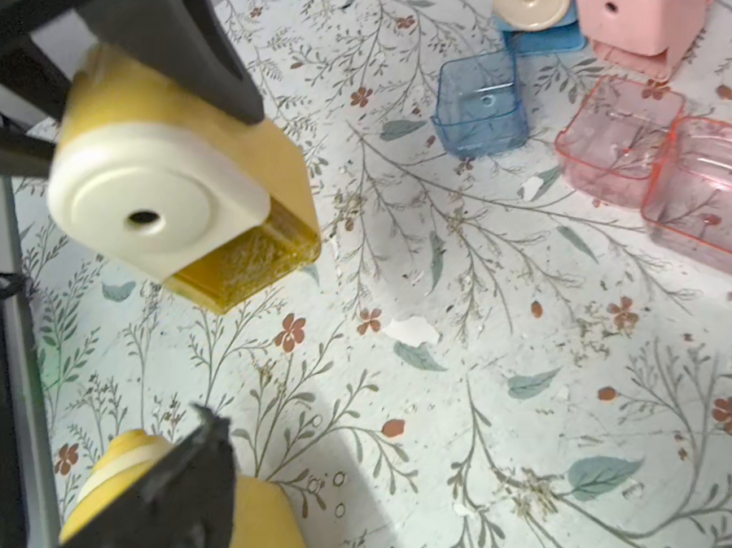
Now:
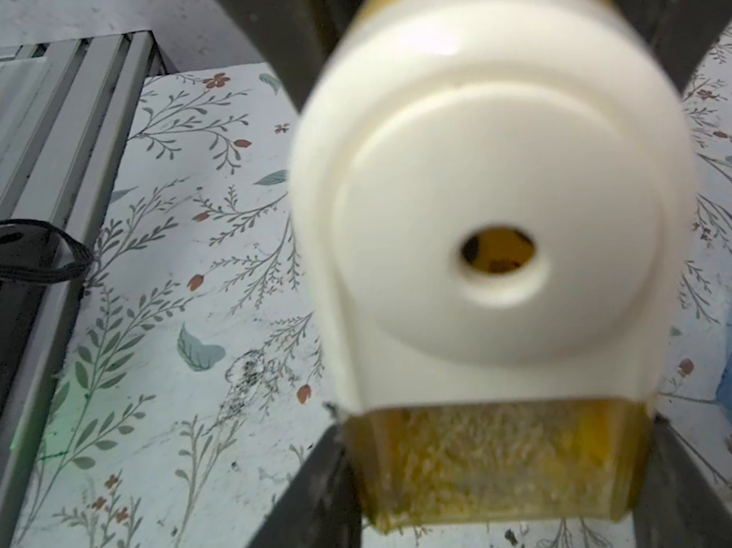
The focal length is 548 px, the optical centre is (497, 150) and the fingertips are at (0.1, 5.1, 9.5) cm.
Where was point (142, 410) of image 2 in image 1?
[95, 337]
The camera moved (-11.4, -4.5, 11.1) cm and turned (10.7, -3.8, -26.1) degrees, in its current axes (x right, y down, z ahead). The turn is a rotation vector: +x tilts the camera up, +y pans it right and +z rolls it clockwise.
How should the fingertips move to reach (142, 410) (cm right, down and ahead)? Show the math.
In image 1: (95, 337)
Lens distortion: small
Corrected for the turn = (95, 337) rotated by (-10.7, 3.8, 26.1) degrees = (67, 248)
Shift in y = 248 - 410 = -162 px
Pixels from centre = 248 - 150 = 98 px
Depth = (focal length × move down - pixels from centre × move ahead) / shift = (548 × (-4.5) - 98 × 11.1) / (-162) = (-2466 - 1087.8) / (-162) = -3553.8 / (-162) = 21.9 cm
Right of the camera ≈ -14.2 cm
Down from the camera ≈ 9.8 cm
Offset = (right, down, depth) - fingertips = (-14.2, 9.8, 21.9) - (0.1, 5.1, 9.5) = (-14.3, 4.7, 12.4) cm
If I closed now, would that point be between the fingertips? no
